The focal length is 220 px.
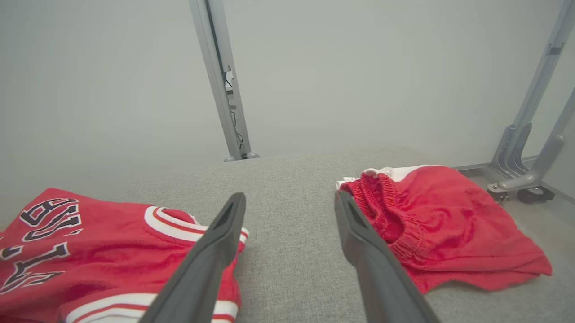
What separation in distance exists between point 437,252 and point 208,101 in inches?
25.02

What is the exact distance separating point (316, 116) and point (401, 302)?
676 mm

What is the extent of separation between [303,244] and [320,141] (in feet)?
1.810

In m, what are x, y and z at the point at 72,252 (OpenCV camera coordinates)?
(-0.175, 0.060, 0.176)

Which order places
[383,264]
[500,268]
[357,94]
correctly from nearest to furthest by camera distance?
[383,264], [500,268], [357,94]

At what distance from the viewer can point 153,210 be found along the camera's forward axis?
21.8 cm

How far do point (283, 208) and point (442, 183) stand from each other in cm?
18.5

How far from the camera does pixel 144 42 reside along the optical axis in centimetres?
53.6

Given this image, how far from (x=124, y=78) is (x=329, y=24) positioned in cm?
55.0

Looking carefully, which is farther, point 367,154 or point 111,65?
point 111,65

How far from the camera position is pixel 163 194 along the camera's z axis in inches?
13.07

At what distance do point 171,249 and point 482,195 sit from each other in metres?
0.306

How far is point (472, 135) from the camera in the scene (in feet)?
2.548

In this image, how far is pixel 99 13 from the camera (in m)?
0.491

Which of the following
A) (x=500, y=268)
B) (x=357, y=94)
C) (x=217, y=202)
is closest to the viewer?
(x=500, y=268)

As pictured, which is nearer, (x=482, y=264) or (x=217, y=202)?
(x=482, y=264)

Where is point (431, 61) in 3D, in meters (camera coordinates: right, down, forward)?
(0.424, -0.347, 0.631)

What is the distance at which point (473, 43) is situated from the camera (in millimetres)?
613

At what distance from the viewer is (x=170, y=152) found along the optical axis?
0.693 metres

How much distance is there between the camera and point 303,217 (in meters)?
0.262

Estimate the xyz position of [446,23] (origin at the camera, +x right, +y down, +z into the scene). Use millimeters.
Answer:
(438, -428, 580)

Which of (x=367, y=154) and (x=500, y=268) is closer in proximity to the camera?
(x=500, y=268)

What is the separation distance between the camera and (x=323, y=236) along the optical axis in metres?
0.236
